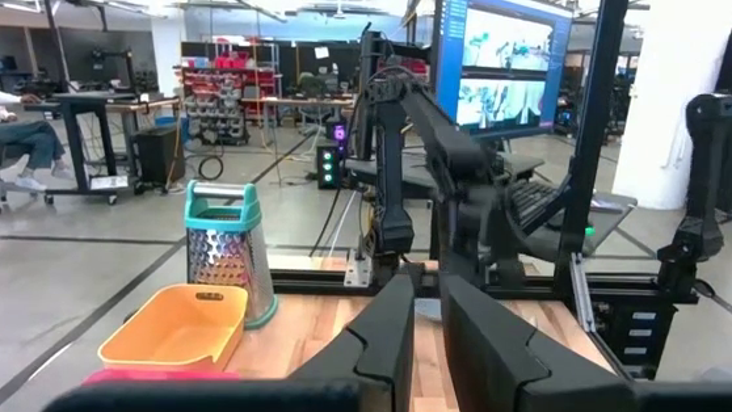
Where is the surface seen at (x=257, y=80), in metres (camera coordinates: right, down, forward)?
(-1.015, -1.181, 4.112)

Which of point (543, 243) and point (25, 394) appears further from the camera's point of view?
point (25, 394)

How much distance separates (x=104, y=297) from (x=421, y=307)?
204.1 cm

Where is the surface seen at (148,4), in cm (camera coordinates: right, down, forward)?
(-193.7, -180.1, 394.5)

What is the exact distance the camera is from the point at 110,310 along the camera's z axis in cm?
204.1

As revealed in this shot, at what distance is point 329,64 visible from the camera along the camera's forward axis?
160.22 inches

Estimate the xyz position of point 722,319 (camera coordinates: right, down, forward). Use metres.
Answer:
(1.726, 0.549, 1.926)

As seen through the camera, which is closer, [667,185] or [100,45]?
[667,185]

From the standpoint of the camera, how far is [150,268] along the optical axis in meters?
2.392

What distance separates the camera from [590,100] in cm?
62.1

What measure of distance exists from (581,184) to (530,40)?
0.404 metres

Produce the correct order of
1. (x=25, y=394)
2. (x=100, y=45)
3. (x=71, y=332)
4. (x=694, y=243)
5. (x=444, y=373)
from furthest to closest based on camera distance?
(x=100, y=45)
(x=71, y=332)
(x=25, y=394)
(x=694, y=243)
(x=444, y=373)

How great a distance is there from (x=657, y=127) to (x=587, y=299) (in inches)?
123.93

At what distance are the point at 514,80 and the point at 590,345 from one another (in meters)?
0.576

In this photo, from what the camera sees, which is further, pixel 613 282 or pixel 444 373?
pixel 613 282

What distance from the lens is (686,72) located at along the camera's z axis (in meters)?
2.879

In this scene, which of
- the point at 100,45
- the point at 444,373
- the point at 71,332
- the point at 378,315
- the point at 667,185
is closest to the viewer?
the point at 378,315

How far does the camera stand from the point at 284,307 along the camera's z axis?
658mm

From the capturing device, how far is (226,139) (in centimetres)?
424.7

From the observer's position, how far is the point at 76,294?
2157mm

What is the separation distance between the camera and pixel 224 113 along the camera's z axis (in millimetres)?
4187

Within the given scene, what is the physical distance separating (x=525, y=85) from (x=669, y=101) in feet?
9.210

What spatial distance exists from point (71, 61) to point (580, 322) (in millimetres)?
4538
